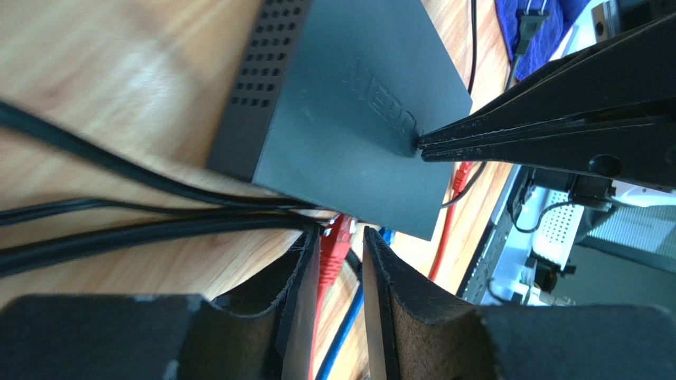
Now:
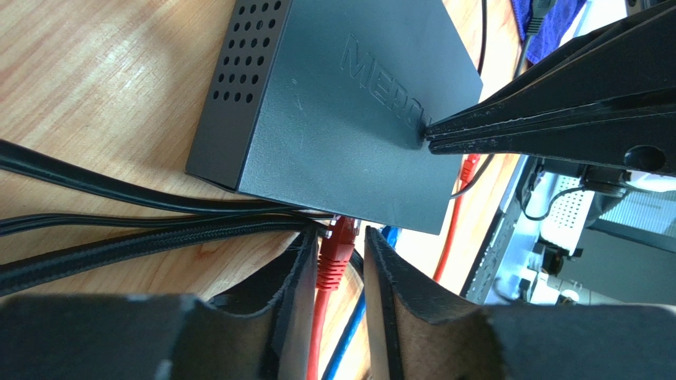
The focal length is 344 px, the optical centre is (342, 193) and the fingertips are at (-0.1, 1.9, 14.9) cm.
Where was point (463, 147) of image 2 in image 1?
[452, 155]
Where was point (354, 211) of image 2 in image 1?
[352, 210]
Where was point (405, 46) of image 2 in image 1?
[400, 64]
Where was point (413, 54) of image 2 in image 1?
[407, 70]
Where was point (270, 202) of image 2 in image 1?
[276, 199]
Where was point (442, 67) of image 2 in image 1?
[434, 84]
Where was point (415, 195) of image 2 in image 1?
[408, 199]
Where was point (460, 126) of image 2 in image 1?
[449, 136]
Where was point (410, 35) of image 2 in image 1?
[405, 54]
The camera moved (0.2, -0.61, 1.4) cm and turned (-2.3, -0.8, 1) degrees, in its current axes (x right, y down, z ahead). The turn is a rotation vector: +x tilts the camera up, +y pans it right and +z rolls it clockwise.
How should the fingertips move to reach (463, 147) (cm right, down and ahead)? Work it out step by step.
Same point in image 1: (452, 155)
Lens distortion: small
Without the rotation = (452, 155) rotated by (2.3, 0.8, -1) degrees = (457, 139)
Parallax in y = 139 - 147 = -8 px, too small to triangulate
Depth ≈ 14.5 cm
Right of the camera = (x - centre x) · depth / focal length = (463 - 342) · 14.5 / 344 = 5.1 cm
Down from the camera = (y - centre y) · depth / focal length = (147 - 193) · 14.5 / 344 = -1.9 cm
Offset = (right, down, depth) - fingertips = (5.1, -1.9, 14.5) - (-0.1, 1.9, 14.9) = (5.2, -3.8, -0.4) cm
Between the fingers? no
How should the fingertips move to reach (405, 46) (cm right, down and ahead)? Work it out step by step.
Same point in image 1: (400, 64)
Lens distortion: small
Without the rotation = (400, 64) rotated by (2.3, 0.8, -1) degrees = (404, 47)
Parallax in x = 404 - 405 = -1 px, too small to triangulate
Depth ≈ 13.0 cm
Right of the camera = (x - centre x) · depth / focal length = (405 - 342) · 13.0 / 344 = 2.4 cm
Down from the camera = (y - centre y) · depth / focal length = (46 - 193) · 13.0 / 344 = -5.6 cm
Offset = (right, down, depth) - fingertips = (2.4, -5.6, 13.0) - (-0.1, 1.9, 14.9) = (2.5, -7.5, -1.9) cm
Between the fingers? no
